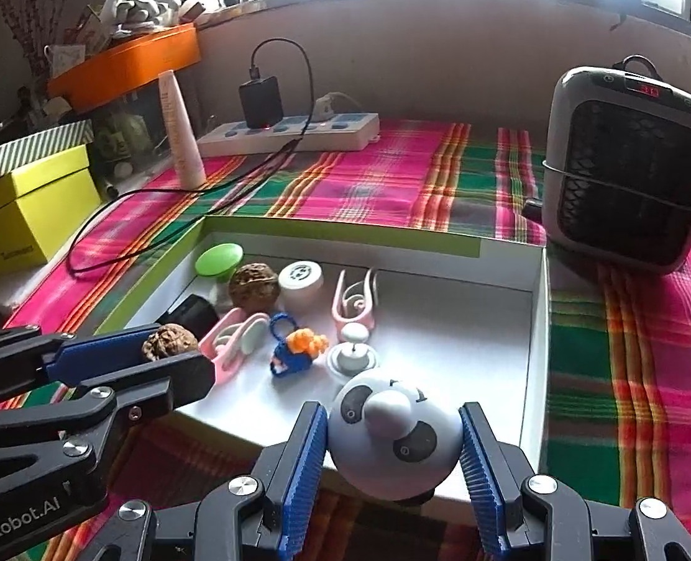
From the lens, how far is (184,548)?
61 millimetres

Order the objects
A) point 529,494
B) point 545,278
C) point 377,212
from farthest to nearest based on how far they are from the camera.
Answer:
point 377,212
point 545,278
point 529,494

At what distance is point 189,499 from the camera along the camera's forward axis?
0.15 m

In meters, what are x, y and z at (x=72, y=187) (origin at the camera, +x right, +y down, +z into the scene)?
(-0.379, -0.136, 0.418)

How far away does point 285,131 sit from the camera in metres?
0.45

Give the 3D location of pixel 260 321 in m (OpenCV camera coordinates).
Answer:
(-0.048, 0.022, 0.211)

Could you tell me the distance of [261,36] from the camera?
0.53 m

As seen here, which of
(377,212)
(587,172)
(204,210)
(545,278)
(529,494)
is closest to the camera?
(529,494)

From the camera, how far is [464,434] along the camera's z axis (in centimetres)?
10.0

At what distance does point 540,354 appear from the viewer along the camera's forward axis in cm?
15.2

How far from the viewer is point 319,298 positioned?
0.780 feet

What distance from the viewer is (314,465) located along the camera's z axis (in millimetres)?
94

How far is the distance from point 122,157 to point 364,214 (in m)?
0.48

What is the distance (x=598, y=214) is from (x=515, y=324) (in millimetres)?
96

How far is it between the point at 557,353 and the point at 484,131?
14.09 inches

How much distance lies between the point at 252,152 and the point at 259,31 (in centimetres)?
25.1

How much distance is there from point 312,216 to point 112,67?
1.396 ft

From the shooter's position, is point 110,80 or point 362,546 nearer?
point 362,546

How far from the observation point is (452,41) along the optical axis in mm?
449

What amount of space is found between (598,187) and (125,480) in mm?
323

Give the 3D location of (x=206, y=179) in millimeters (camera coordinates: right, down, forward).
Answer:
(-172, -126, 440)

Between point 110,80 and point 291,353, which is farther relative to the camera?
point 110,80

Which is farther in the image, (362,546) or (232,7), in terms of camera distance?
(232,7)
